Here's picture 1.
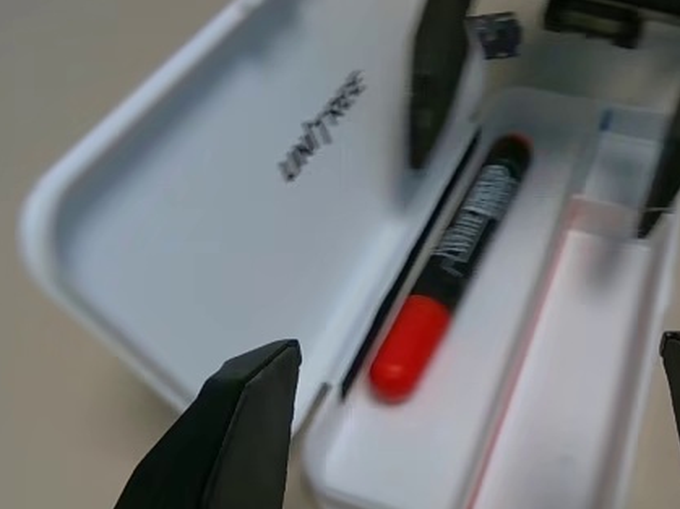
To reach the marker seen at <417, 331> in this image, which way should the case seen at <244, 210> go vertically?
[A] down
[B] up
A
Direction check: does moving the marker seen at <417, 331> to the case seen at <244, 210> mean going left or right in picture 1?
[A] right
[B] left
B
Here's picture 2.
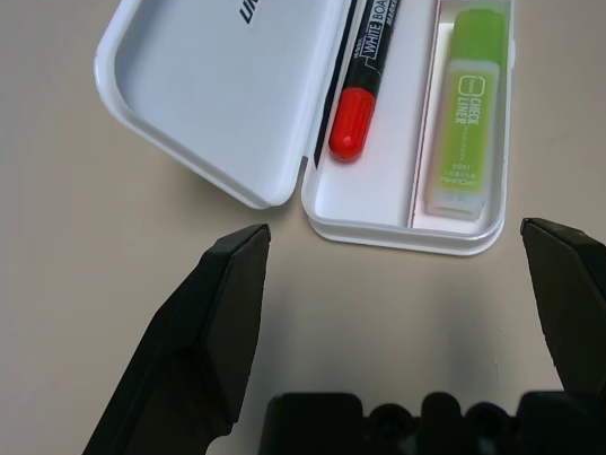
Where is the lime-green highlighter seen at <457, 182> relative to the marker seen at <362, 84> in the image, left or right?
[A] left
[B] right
B
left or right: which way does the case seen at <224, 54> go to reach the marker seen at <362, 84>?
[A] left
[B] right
B
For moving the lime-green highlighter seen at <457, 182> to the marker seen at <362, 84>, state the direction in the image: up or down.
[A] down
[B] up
B
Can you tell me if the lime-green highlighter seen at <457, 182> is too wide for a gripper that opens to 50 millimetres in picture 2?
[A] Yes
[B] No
B
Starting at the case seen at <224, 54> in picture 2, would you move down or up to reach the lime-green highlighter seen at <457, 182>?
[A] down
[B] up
A
